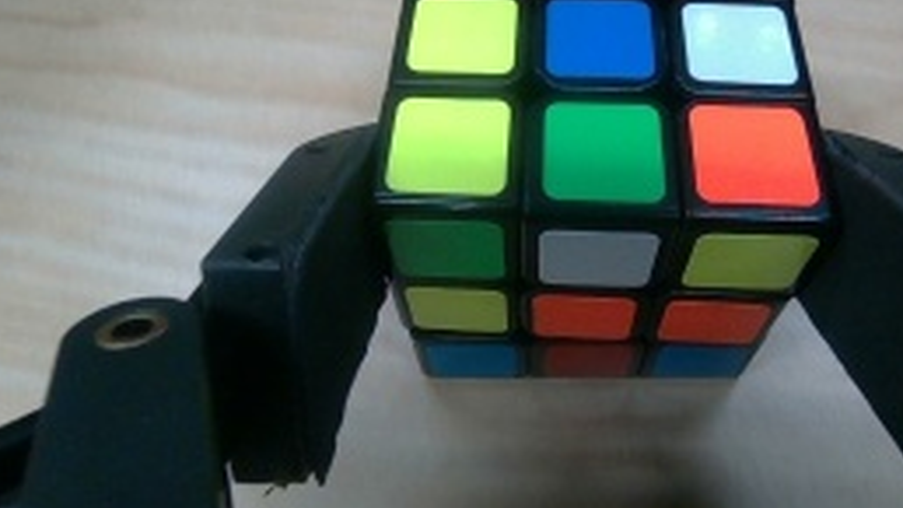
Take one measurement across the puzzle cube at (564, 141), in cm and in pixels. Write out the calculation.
Real size: about 4.9 cm
Opposite edges: (379, 141), (820, 141)
Size in the image = 820 - 379 = 441 px
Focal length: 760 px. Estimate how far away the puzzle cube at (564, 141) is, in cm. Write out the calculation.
Depth = focal length * real size / size in the image = 760 * 4.9 / 441 = 8.4 cm
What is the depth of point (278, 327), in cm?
6.7
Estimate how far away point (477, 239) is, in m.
0.08
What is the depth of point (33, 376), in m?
0.14
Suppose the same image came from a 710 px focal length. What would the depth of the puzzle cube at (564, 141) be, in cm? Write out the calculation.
Depth = focal length * real size / size in the image = 710 * 4.9 / 441 = 7.9 cm
